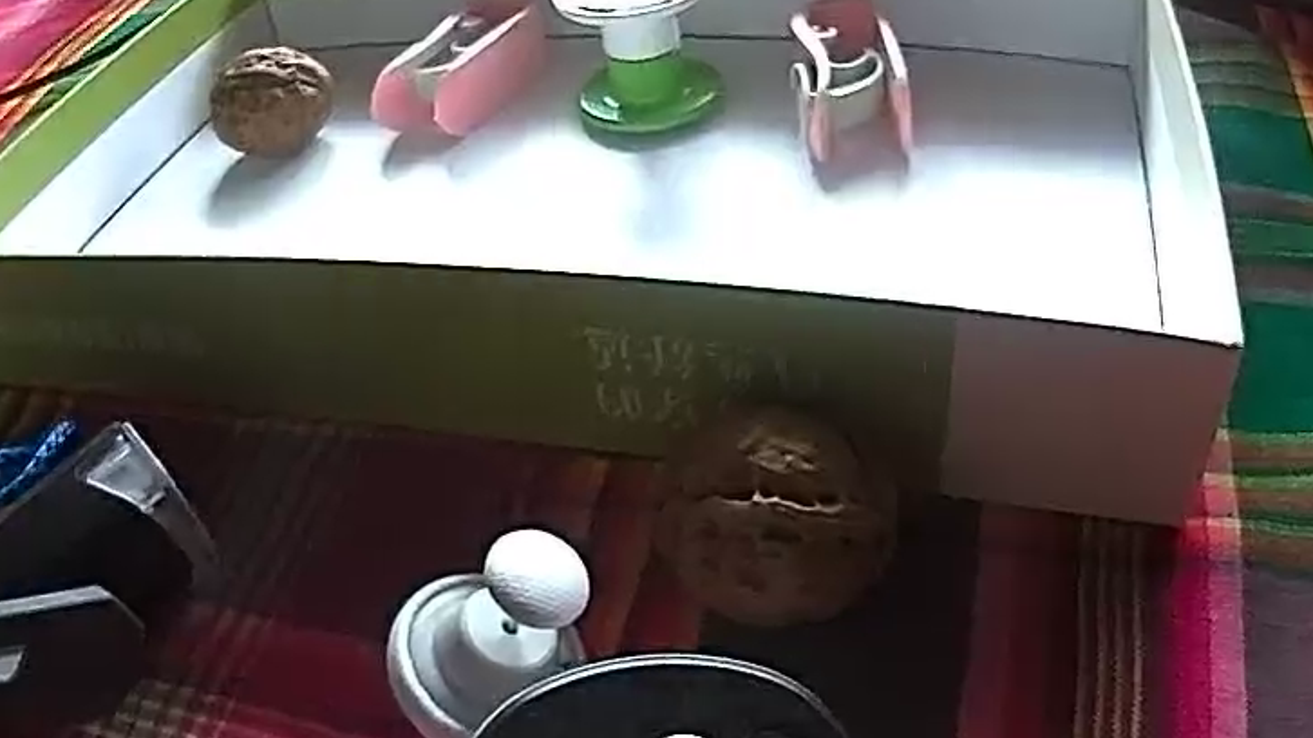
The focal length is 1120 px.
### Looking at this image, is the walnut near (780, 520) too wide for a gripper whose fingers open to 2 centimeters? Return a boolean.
true

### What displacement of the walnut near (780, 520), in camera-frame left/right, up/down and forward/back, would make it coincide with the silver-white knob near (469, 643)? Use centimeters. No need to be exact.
left 4, down 1, back 0

